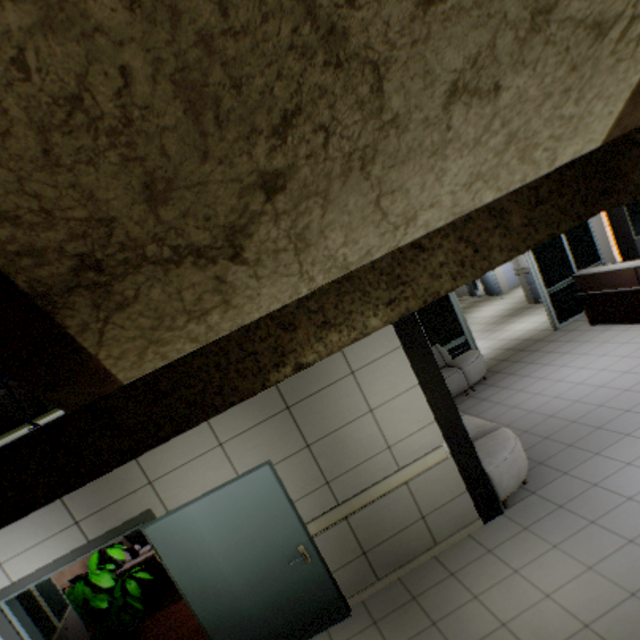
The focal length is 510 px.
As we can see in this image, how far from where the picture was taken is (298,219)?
1.67 m

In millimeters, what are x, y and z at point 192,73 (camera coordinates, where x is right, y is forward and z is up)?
(-262, 1128, 495)

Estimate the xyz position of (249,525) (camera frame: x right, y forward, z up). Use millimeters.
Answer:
(-747, 5118, -2183)

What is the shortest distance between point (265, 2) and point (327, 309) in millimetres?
1355

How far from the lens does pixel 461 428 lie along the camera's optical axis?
5843 millimetres

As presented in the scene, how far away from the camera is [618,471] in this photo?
5724mm

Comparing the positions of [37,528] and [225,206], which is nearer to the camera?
[225,206]

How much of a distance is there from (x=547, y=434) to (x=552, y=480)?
1304 mm

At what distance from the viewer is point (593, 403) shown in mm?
7630

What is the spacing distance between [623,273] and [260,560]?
28.0ft

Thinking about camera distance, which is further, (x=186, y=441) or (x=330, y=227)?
(x=186, y=441)

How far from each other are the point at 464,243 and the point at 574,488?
15.4ft

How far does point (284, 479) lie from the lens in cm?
539

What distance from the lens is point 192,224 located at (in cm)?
145

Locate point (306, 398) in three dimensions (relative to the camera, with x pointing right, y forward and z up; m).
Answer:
(-0.15, 5.47, -0.88)

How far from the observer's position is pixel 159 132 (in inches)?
46.8

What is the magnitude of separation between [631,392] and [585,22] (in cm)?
721

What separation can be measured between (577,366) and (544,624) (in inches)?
241

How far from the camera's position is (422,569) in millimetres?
5572

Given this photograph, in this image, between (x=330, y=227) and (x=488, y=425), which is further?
(x=488, y=425)

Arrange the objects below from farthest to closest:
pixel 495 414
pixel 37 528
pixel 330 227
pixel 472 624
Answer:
pixel 495 414
pixel 37 528
pixel 472 624
pixel 330 227

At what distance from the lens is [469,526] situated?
584 centimetres

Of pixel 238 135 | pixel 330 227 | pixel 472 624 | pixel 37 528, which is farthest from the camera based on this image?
pixel 37 528
